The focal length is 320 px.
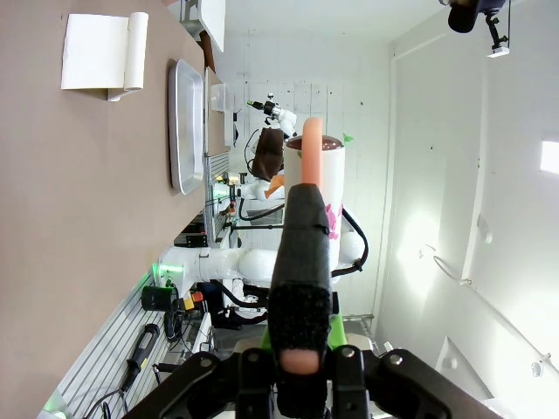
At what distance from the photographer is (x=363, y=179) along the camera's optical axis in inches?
151.41

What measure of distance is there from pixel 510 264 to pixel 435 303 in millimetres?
1106

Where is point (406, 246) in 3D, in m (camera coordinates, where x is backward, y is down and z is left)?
(-3.406, 0.364, -1.448)

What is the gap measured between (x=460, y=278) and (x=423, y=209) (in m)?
0.943

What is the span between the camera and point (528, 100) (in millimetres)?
1444

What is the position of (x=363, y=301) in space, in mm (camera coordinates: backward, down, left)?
(-4194, 1208, -1173)

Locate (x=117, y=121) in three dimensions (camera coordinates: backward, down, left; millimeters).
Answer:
(-467, -155, 270)

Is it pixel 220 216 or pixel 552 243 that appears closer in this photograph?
pixel 552 243

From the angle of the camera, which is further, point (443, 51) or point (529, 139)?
point (443, 51)

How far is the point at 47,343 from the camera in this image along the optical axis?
27.0 centimetres

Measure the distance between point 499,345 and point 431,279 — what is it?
1121mm

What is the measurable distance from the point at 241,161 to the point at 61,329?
348.9 centimetres

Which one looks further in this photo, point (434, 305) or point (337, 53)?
point (337, 53)

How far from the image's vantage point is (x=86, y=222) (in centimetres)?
38.3

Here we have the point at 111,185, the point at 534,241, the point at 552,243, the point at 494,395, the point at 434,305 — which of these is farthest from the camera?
the point at 434,305

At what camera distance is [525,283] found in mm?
1524

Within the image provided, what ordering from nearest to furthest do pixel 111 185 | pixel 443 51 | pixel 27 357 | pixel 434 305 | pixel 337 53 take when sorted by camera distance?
1. pixel 27 357
2. pixel 111 185
3. pixel 443 51
4. pixel 434 305
5. pixel 337 53

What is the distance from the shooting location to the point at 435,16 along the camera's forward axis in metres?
2.390

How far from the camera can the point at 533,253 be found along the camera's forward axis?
1479 millimetres

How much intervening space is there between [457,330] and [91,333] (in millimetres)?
2695

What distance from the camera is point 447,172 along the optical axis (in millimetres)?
2524

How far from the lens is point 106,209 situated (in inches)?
17.52

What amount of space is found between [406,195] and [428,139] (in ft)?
2.527
